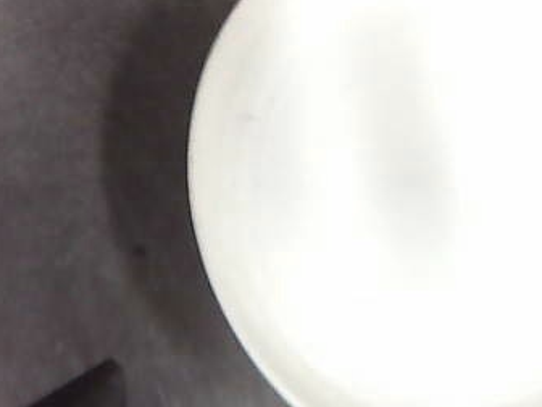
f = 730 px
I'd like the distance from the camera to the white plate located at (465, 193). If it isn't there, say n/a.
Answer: About 10.5 in.
